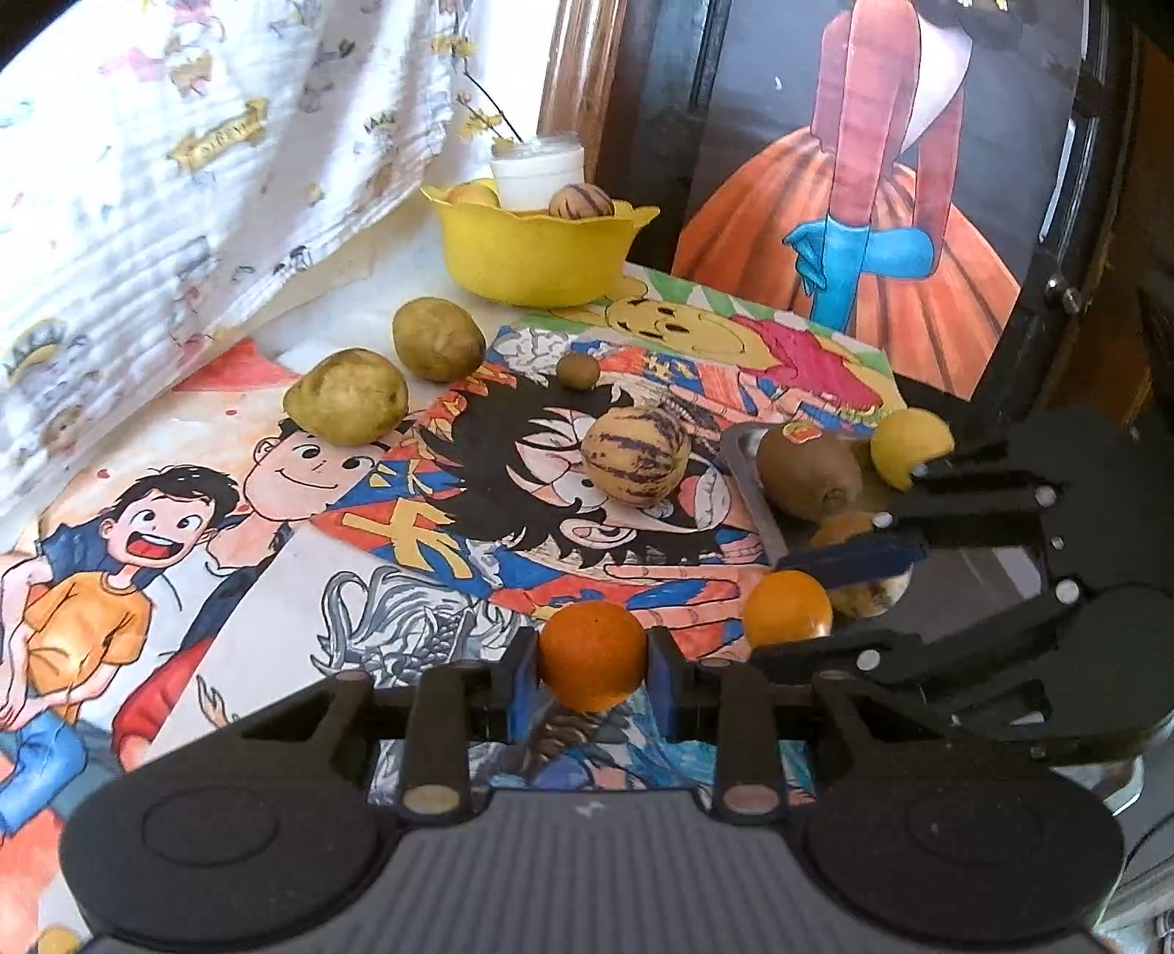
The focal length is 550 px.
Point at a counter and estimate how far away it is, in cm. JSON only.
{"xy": [243, 601], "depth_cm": 17.8}
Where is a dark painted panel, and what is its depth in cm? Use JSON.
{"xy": [880, 183], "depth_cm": 62.6}
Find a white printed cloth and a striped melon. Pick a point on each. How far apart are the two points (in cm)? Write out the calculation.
White printed cloth: pixel (183, 169), depth ~ 16.4 cm
Striped melon: pixel (636, 456), depth ~ 24.6 cm
Difference in the image plane ~ 25.3 cm
Depth difference = 24.6 - 16.4 = 8.2 cm
Distance = sqrt(difference in the image plane**2 + depth difference**2) = sqrt(25.3**2 + 8.2**2) = 26.6 cm
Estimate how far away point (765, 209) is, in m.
0.697
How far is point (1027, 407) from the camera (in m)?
0.773
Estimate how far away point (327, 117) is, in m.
0.267
